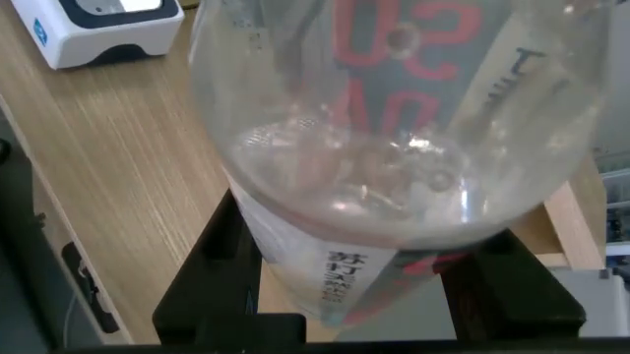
How far back from the lens is the surface at column 153, row 185 in mm? Answer: roughly 309 mm
Give me the depth of the surface at column 138, row 98. (in mm) Answer: roughly 319 mm
How far away from the viewer does the surface at column 110, row 282 sit in mm? Answer: roughly 269 mm
Depth to the surface at column 114, row 219, please. (in mm) Answer: roughly 282 mm
depth of the surface at column 83, row 274
(in mm) Answer: roughly 311 mm
So how far away from us is the surface at column 594, row 256 in this picture in mm? Answer: roughly 309 mm
Where along the depth axis is the surface at column 125, row 96, counting from the camera in mm? Answer: roughly 312 mm
